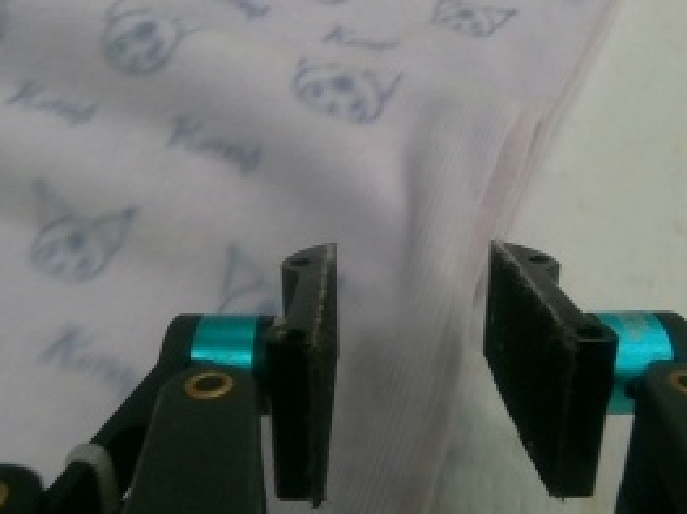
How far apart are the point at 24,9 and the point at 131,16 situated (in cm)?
3.8

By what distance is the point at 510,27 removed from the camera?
0.197m

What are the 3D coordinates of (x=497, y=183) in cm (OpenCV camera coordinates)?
(3.5, -1.7, 12.9)

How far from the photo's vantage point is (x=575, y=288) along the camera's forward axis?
134 mm

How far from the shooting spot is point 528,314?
8.3 cm

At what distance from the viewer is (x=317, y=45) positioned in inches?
7.45

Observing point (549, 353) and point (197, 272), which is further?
point (197, 272)

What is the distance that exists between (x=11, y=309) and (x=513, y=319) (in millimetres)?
116

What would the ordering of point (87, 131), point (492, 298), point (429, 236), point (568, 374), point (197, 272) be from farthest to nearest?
point (87, 131) → point (197, 272) → point (429, 236) → point (492, 298) → point (568, 374)

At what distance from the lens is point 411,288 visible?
0.110 m

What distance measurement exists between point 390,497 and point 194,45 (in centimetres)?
13.8

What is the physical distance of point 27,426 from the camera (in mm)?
119

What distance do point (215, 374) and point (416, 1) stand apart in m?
0.180

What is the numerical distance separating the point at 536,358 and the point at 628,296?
0.215 feet

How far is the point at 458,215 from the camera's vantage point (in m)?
0.120

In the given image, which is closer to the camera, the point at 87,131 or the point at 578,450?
the point at 578,450

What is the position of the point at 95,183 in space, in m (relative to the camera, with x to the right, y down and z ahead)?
(-0.065, -0.019, 0.152)

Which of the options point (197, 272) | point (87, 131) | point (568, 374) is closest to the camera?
point (568, 374)

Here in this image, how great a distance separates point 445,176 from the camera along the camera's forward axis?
0.130 metres

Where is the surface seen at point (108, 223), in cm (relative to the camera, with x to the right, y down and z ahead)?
(-6.1, -0.9, 15.0)

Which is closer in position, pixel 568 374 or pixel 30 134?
pixel 568 374

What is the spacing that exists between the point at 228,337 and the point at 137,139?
4.00 inches

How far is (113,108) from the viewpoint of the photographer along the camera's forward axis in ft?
0.547
